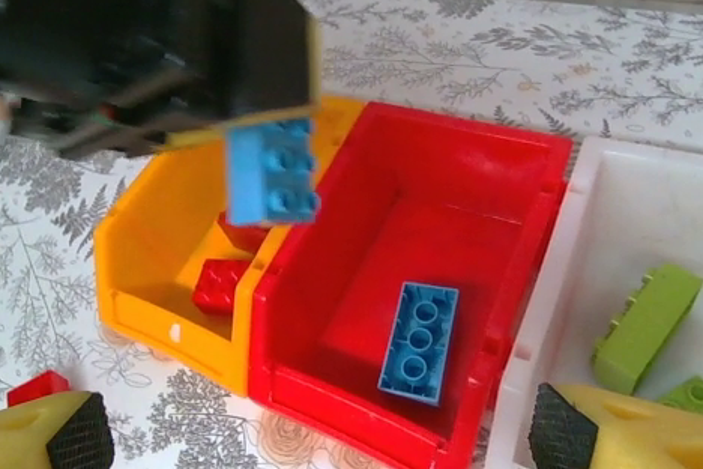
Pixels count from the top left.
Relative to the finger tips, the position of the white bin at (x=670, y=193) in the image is higher.
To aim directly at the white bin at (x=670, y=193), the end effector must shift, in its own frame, down.
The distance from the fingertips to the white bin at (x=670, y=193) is 10.4 inches.
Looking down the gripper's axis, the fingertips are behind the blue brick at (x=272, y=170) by 5.4 inches.
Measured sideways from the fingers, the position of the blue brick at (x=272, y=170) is 0.6 inches left.
